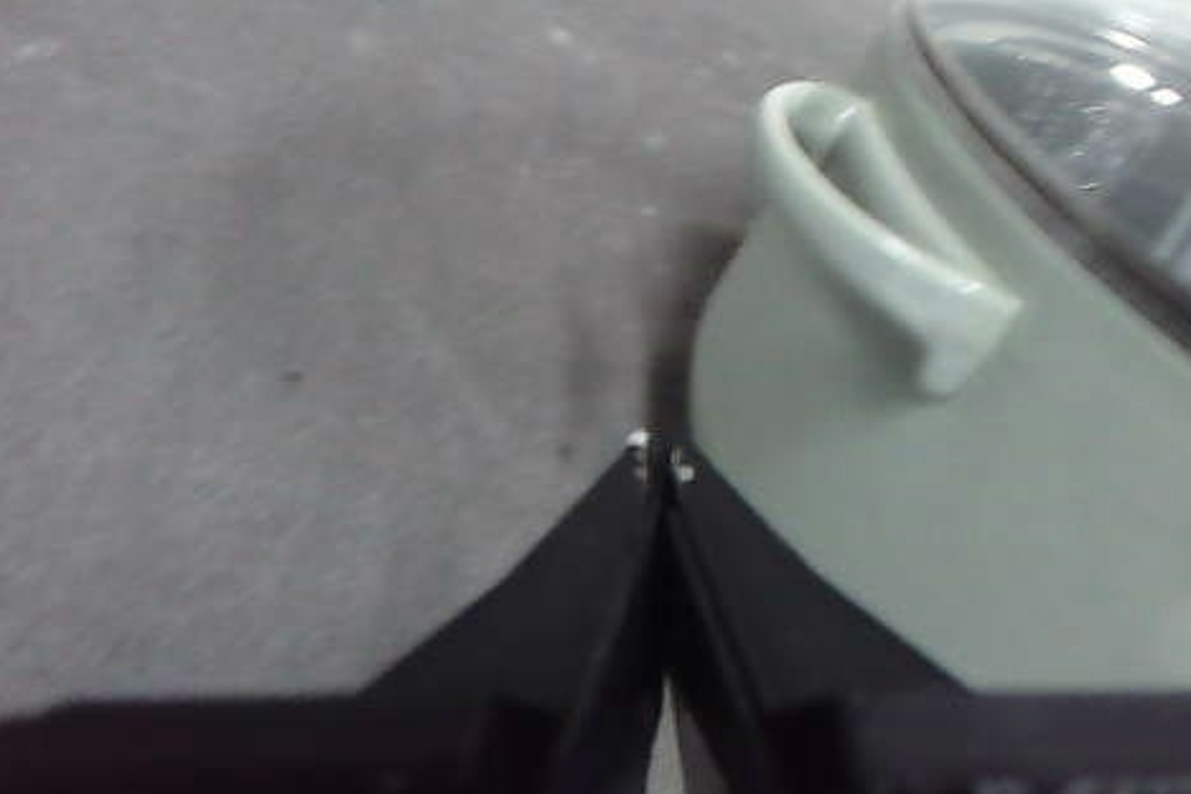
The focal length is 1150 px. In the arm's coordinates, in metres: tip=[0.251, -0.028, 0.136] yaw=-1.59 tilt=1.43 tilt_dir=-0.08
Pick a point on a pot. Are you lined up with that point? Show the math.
Pot: pixel (1075, 355)
Spot straight below the gripper: below the image
Gap right in the image ≈ 0.082 m
Gap up in the image ≈ 0.069 m
Image right, in the arm's axes = (cos(yaw), sin(yaw)) = (cos(-1.59), sin(-1.59)) = (-0.019, -1.000)
Image up, in the arm's axes = (-sin(yaw), cos(yaw)) = (1.000, -0.019)
Move = gap right * image right + gap up * image up = 0.082 * (-0.019, -1.000) + 0.069 * (1.000, -0.019) = (0.067, -0.083) m
Goal = tip + move = (0.251, -0.028) + (0.067, -0.083) = (0.318, -0.111) m
Length of the move = sqrt(0.067^2 + (-0.083)^2) = 0.107 m
Lined up (within 0.02 m)? 0.107 >= 0.02, so no
